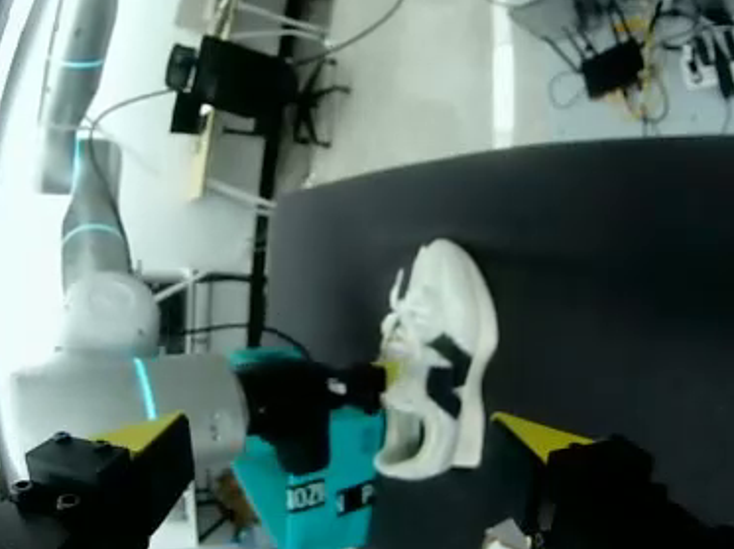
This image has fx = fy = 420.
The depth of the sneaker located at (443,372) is 45 cm.
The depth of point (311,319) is 89 cm.
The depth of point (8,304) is 235 cm.
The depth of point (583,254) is 37 cm.
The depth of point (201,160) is 262 cm.
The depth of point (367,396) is 39 cm.
